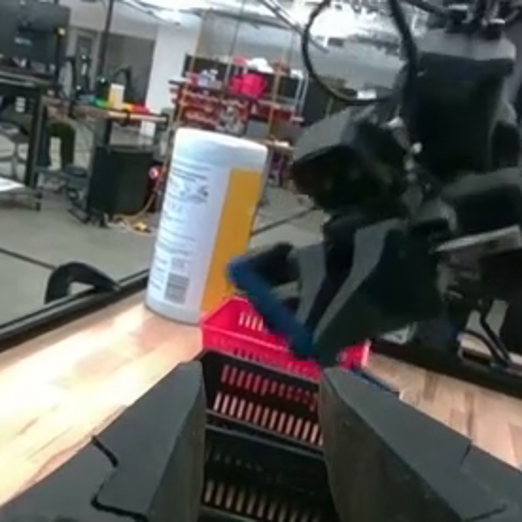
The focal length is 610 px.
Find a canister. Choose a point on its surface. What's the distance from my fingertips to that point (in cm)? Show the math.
Where the fingertips would meet: at (264, 390), depth ≈ 11.0 cm
Canister: at (203, 222), depth ≈ 64.9 cm
Ahead = object depth - fingertip depth = 64.9 - 11.0 = 53.9 cm
Right of the fingertips ≈ -1.5 cm
Down from the fingertips ≈ -8.4 cm
Total distance = √(ahead² + right² + down²) = √(53.9² + (-1.5)² + (-8.4)²) = 54.6 cm
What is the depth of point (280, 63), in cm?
422.9
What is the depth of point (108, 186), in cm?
369.8
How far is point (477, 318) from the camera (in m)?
0.738
